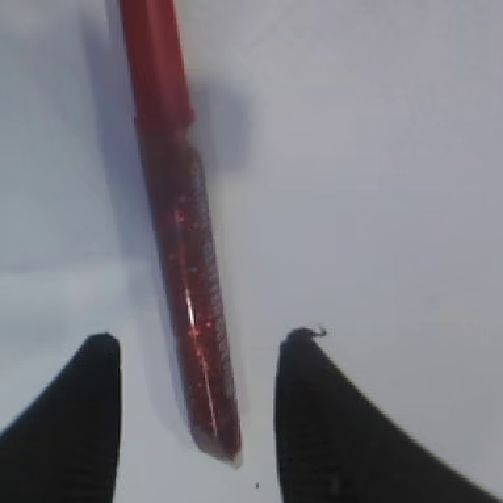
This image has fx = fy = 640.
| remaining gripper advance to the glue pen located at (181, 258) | 42 millimeters. |
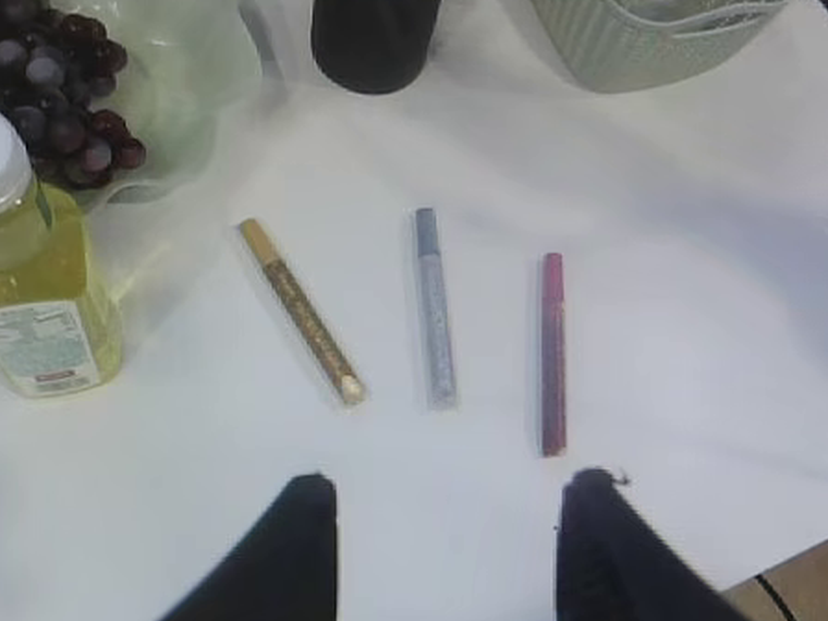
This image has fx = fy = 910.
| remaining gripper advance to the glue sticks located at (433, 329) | 398 millimeters. |
